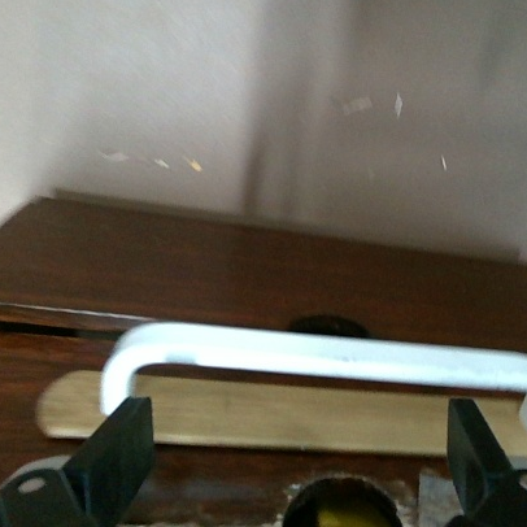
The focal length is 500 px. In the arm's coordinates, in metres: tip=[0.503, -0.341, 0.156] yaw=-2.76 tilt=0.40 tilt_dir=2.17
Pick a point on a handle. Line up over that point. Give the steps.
Handle: at (330, 358)
Where the gripper would land: (289, 199)
Gap right in the picture ~ 0.011 m
Gap up in the picture ~ 0.012 m, ignoring height (the point only appears below the landing spot because of the viewpoint)
Picture right, in the arm's axes = (cos(yaw), sin(yaw)) = (cos(-2.76), sin(-2.76)) = (-0.928, -0.372)
Picture up, in the arm's axes = (-sin(yaw), cos(yaw)) = (0.372, -0.928)
Move = gap right * picture right + gap up * picture up = 0.011 * (-0.928, -0.372) + 0.012 * (0.372, -0.928) = (-0.006, -0.015) m
Goal = tip + move = (0.503, -0.341) + (-0.006, -0.015) = (0.497, -0.356) m
Distance to move = sqrt((-0.006)**2 + (-0.015)**2) = 0.016 m
Lined up before the move (within 0.02 m)? 0.016 < 0.02, so yes
